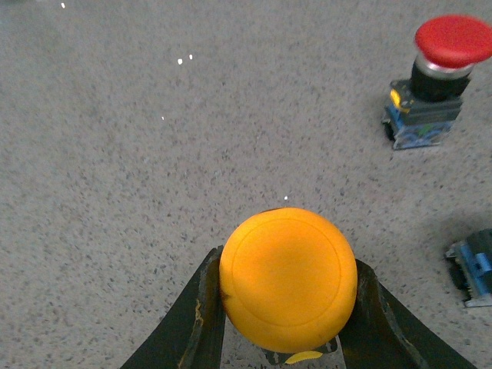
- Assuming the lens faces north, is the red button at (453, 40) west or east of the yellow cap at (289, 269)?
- east
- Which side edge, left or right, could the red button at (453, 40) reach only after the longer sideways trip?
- left
